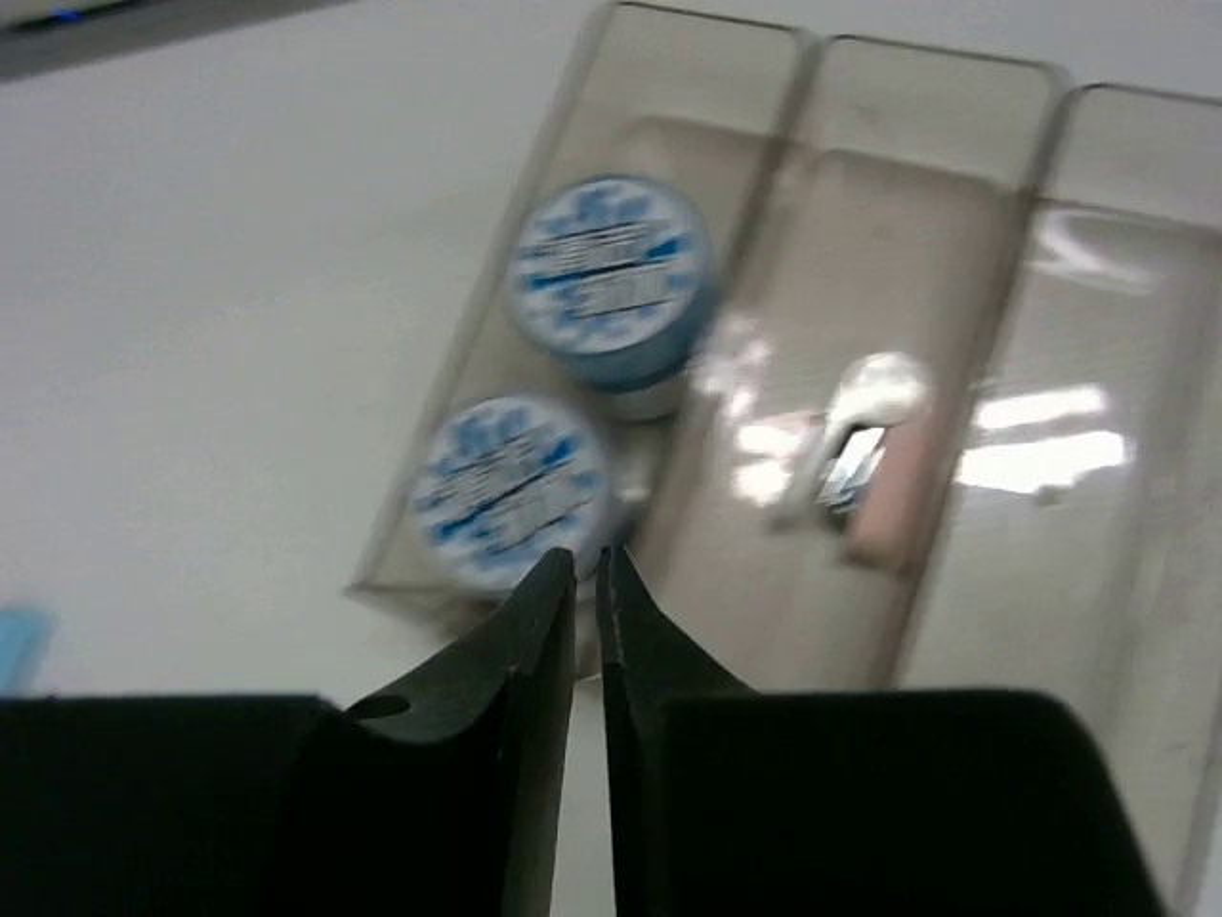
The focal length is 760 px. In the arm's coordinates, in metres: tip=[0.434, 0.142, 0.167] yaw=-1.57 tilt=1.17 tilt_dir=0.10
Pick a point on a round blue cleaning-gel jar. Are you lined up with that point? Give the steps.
Round blue cleaning-gel jar: at (613, 256)
Spot straight below the gripper: (687, 618)
Gap right in the picture ~ -0.006 m
Gap up in the picture ~ 0.100 m
Picture right, in the arm's axes = (cos(yaw), sin(yaw)) = (cos(-1.57), sin(-1.57)) = (0.001, -1.000)
Picture up, in the arm's axes = (-sin(yaw), cos(yaw)) = (1.000, 0.001)
Move = gap right * picture right + gap up * picture up = -0.006 * (0.001, -1.000) + 0.100 * (1.000, 0.001) = (0.100, 0.006) m
Goal = tip + move = (0.434, 0.142) + (0.100, 0.006) = (0.534, 0.148) m
Distance to move = sqrt(0.100**2 + 0.006**2) = 0.100 m
Lined up (within 0.02 m)? 0.100 >= 0.02, so no
